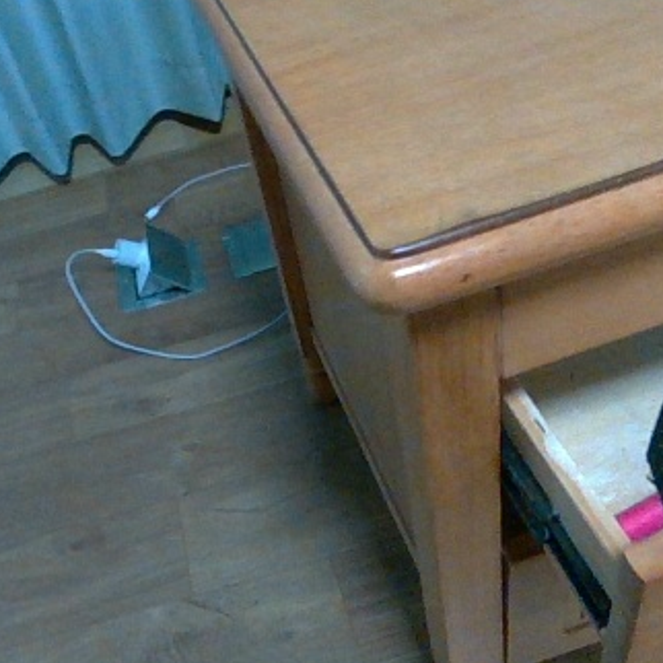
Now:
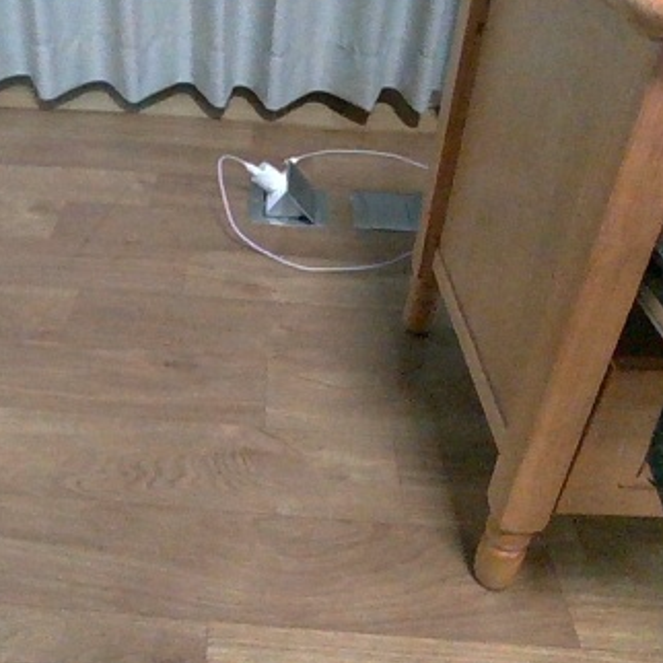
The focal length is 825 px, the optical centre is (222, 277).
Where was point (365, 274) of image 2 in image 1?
[259, 340]
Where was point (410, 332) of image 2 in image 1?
[319, 404]
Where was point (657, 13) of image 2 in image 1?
[382, 301]
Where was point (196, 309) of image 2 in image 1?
[91, 457]
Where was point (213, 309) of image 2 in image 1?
[108, 450]
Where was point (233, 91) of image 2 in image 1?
[73, 144]
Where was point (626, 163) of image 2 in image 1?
[425, 420]
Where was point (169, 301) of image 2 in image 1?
[61, 456]
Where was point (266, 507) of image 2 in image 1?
out of view
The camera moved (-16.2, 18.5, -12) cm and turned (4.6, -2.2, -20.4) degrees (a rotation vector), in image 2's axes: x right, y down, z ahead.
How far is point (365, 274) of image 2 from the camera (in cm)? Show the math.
Same point in image 1: (259, 340)
Lens distortion: small
Without the rotation = (259, 340) rotated by (-4.6, 2.2, 20.4) degrees = (254, 421)
Disparity in y = 421 - 274 = 147 px
Pixels from centre = 421 - 277 = 144 px
Depth = (focal length · move down - pixels from centre · move ahead) / disparity = (825 · 18.5 - 144 · (-12)) / 147 = (15262.5 - (-1728)) / 147 = 16990.5 / 147 = 115.6 cm
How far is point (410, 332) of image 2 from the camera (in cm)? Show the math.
Same point in image 1: (319, 404)
Lens distortion: small
Without the rotation = (319, 404) rotated by (-4.6, 2.2, 20.4) degrees = (289, 504)
Disparity in y = 504 - 332 = 172 px
Pixels from centre = 504 - 277 = 227 px
Depth = (focal length · move down - pixels from centre · move ahead) / disparity = (825 · 18.5 - 227 · (-12)) / 172 = (15262.5 - (-2724)) / 172 = 17986.5 / 172 = 104.6 cm
